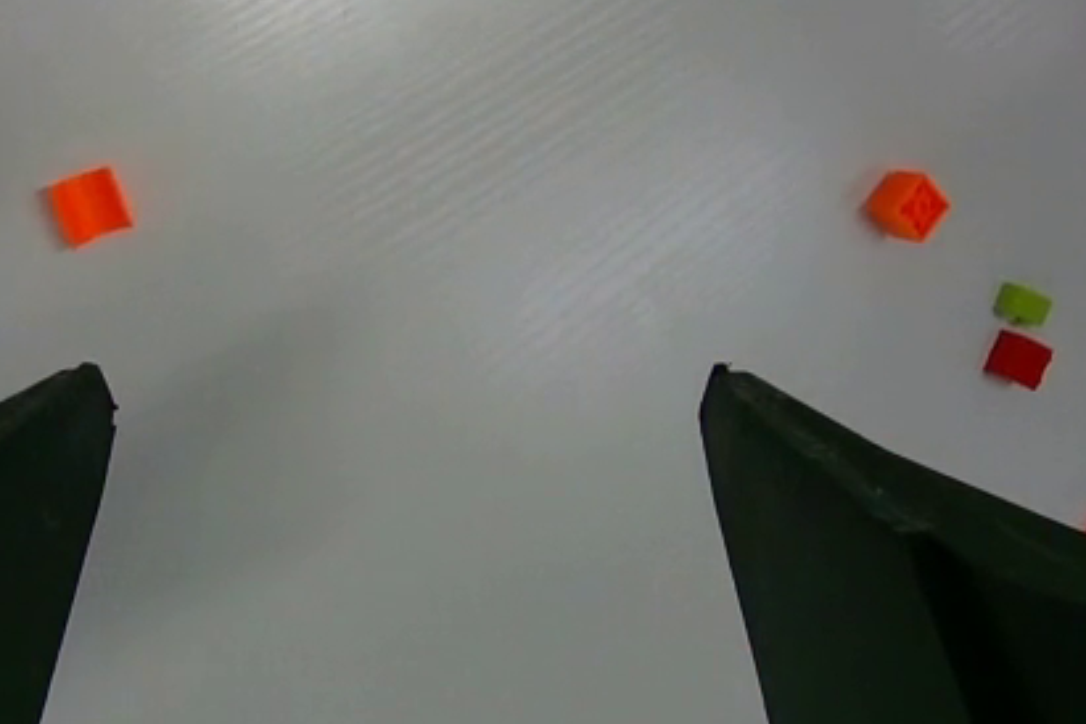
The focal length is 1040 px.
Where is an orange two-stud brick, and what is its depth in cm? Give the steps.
Location: (88, 204)
Endpoints: (57, 219), (121, 193)
Apparent size = sqrt((121 - 57)**2 + (219 - 193)**2) = 69 px
Actual size ~ 1.6 cm
Depth = focal length * actual size / apparent size = 1040 * 1.6 / 69 = 24.1 cm
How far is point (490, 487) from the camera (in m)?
0.30
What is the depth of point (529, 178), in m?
0.29
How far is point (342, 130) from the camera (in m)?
0.27
